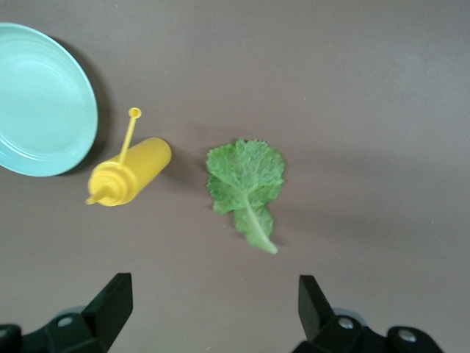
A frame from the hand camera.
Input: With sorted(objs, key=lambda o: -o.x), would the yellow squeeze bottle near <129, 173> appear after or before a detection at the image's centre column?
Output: after
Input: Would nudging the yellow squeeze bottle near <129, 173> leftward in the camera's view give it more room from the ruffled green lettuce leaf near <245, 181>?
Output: yes
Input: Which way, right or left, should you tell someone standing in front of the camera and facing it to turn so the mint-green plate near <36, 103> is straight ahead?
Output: right
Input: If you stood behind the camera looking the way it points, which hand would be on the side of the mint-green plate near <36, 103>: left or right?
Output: left
